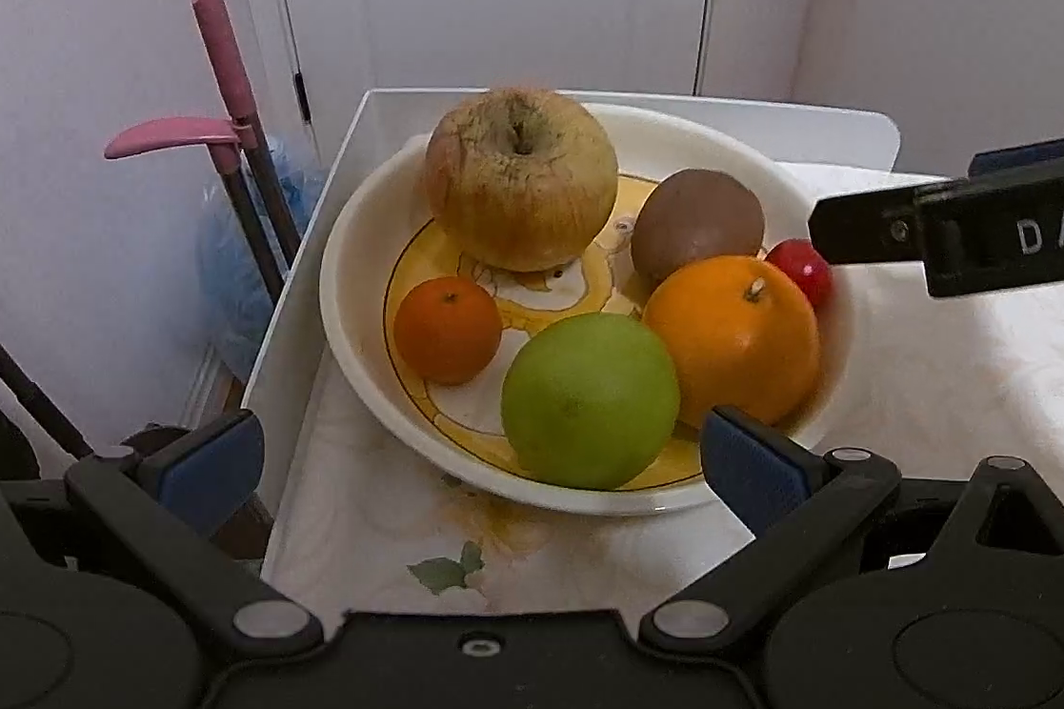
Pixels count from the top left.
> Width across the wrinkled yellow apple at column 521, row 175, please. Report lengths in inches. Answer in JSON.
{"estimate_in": 2.8}
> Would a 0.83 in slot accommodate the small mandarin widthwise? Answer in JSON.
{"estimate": false}
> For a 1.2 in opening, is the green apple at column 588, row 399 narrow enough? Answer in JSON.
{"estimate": false}
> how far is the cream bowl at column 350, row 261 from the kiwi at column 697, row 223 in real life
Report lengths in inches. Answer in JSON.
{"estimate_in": 5.1}
